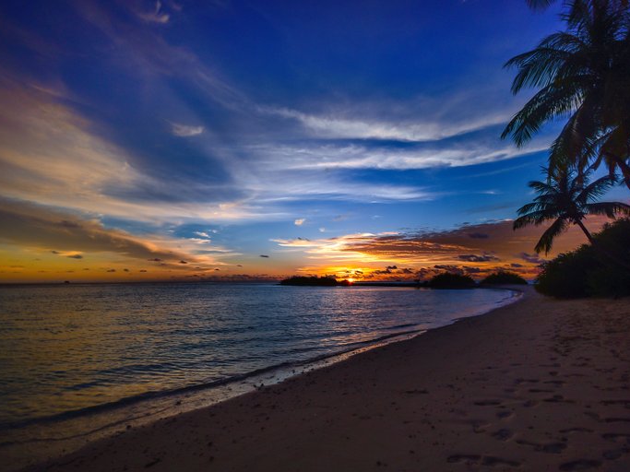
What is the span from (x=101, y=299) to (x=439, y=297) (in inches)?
2640

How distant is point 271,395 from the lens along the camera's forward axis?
8.91m

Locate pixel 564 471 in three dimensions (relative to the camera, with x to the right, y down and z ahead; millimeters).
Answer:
(2707, 2552, 3784)

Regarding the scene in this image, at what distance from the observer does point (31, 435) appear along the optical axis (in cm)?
740

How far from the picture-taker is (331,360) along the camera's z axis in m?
13.7

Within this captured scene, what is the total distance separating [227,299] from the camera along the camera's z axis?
68240 mm

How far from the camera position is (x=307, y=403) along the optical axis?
7825 mm

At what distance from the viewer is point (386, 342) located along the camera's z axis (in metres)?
17.4

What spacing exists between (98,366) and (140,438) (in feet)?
28.7

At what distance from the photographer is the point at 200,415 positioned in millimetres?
7712

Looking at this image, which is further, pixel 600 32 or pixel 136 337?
pixel 136 337

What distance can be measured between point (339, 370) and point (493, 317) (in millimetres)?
18387

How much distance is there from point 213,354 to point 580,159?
1662 centimetres

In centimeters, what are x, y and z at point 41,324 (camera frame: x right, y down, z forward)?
(-2184, 705, 2826)

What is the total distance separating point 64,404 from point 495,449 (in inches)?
409

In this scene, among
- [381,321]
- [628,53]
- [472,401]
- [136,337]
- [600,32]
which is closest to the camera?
[472,401]

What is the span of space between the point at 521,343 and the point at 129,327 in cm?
2522

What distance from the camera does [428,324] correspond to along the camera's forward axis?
24.4 meters

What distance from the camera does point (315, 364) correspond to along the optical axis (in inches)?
517

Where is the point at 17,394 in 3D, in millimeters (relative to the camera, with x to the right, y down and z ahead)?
(-8638, 4590, 10246)

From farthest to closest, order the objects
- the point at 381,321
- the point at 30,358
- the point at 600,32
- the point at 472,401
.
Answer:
the point at 381,321
the point at 30,358
the point at 600,32
the point at 472,401

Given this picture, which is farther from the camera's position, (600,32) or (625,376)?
(600,32)

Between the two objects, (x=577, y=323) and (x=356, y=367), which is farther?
(x=577, y=323)
